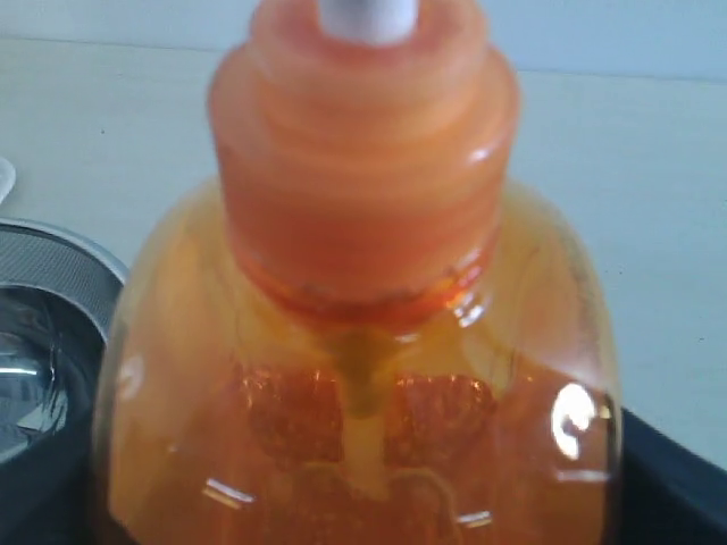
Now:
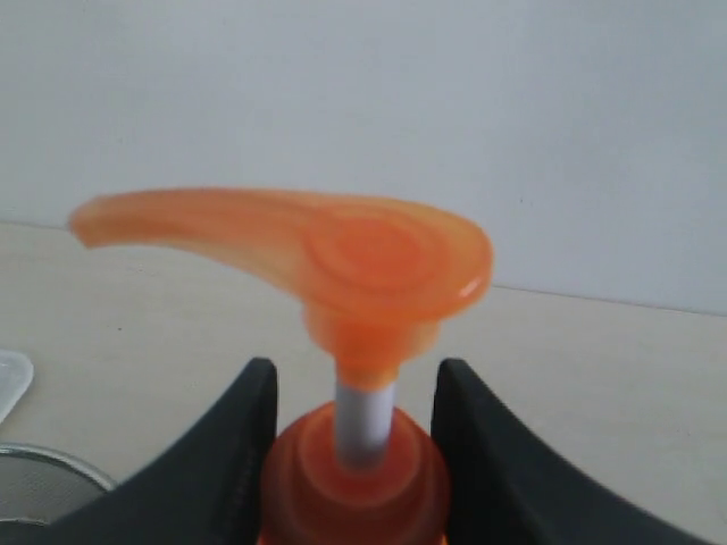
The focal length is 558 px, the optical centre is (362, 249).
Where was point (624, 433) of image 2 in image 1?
[652, 200]
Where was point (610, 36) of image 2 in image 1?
out of view
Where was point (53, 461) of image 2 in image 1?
[23, 226]
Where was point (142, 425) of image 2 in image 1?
[135, 218]
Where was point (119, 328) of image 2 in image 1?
[101, 130]
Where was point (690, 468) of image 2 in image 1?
[723, 229]
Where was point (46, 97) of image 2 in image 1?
out of view
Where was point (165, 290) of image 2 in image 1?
[146, 91]
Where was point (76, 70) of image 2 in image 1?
out of view
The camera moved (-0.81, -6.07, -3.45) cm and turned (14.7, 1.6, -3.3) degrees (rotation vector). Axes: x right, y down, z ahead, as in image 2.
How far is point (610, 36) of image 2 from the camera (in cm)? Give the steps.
Same point in image 1: out of view, so can't triangulate
Depth by eye ≈ 42.2 cm
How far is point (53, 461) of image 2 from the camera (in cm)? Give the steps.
Same point in image 1: (23, 226)
Lens distortion: small
Corrected for the turn = (23, 226) rotated by (-14.7, -1.6, 3.3) degrees = (-7, 351)
Shift in y = 351 − 461 = -110 px
Pixels from centre = 351 − 249 = 102 px
Depth = (focal length × move down − pixels from centre × move ahead) ÷ shift = (558 × (-6.07) − 102 × (-3.45)) ÷ (-110) = (-3387.06 − (-351.9)) ÷ (-110) = -3035.16 ÷ (-110) = 27.6 cm
